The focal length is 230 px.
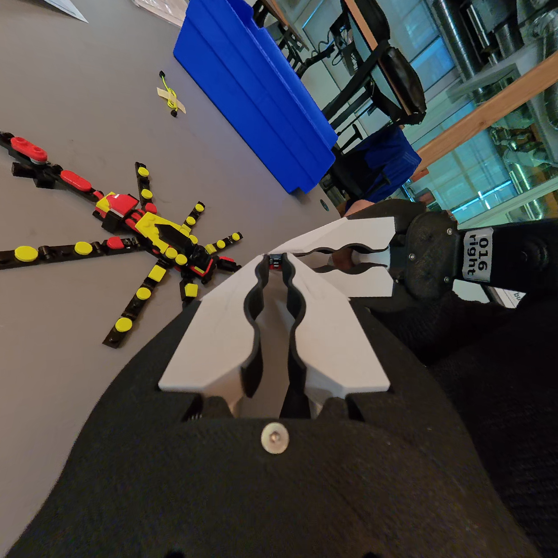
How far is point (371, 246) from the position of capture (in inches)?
7.10

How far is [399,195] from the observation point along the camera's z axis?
4.623m

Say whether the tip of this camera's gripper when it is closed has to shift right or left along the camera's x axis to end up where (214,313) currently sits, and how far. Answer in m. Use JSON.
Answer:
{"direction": "left", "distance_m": 0.024}

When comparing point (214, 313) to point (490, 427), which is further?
point (490, 427)

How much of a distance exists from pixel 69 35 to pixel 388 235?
33.8 centimetres

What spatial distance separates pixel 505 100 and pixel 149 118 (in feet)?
9.762

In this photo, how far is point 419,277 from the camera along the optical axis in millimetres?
191

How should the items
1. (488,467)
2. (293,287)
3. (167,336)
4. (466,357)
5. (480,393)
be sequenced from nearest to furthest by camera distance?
(167,336) < (293,287) < (488,467) < (480,393) < (466,357)

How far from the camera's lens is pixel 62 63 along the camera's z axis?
0.196 meters

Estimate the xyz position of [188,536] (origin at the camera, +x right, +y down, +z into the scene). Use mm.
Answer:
(-15, 42, 38)

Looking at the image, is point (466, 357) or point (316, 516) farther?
point (466, 357)

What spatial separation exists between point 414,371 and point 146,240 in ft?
0.593

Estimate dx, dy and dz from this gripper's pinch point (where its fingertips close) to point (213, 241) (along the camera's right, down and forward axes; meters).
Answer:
(-0.065, -0.023, 0.081)

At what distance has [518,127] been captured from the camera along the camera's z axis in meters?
3.797

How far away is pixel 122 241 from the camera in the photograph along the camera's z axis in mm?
156

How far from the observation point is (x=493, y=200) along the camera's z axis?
4.603 metres

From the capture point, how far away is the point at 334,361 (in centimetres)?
7.1

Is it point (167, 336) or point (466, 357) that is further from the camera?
point (466, 357)

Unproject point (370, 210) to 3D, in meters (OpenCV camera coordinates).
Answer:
(0.070, -0.052, 0.177)

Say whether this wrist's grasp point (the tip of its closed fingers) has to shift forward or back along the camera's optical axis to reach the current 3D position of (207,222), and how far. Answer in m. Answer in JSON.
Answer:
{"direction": "forward", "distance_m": 0.087}

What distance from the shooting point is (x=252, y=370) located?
7.3cm

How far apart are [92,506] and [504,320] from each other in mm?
387

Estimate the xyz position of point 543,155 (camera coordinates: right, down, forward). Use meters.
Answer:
(3.992, -1.861, 3.532)

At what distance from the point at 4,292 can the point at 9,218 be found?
43 millimetres

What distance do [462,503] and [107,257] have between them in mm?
191

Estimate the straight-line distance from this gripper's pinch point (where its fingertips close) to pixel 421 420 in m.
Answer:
0.113

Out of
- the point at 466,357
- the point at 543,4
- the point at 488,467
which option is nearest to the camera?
the point at 488,467
